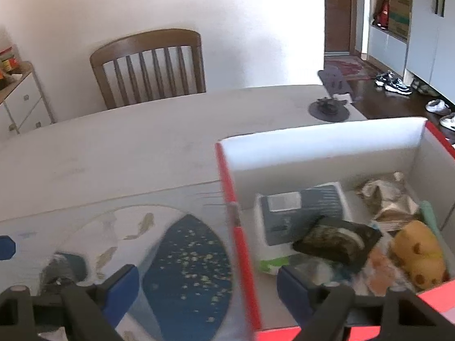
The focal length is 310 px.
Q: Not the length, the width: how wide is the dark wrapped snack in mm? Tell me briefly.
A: The dark wrapped snack measures 40 millimeters across.
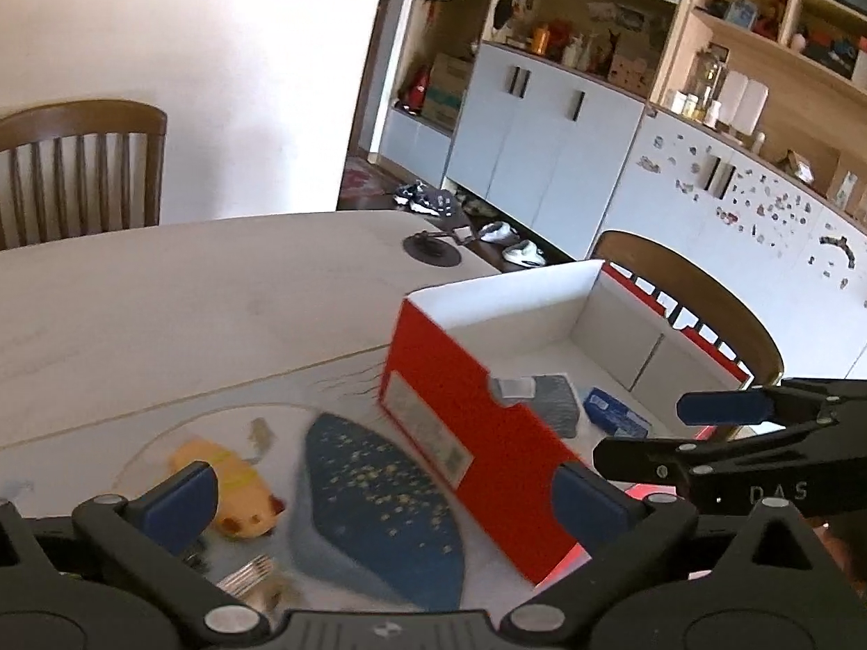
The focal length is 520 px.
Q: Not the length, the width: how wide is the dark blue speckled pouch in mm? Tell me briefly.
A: The dark blue speckled pouch measures 124 millimeters across.
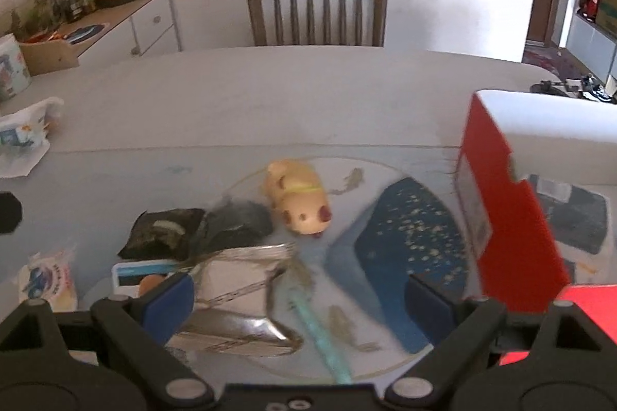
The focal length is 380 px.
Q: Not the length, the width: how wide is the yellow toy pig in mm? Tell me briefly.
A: The yellow toy pig measures 50 millimeters across.
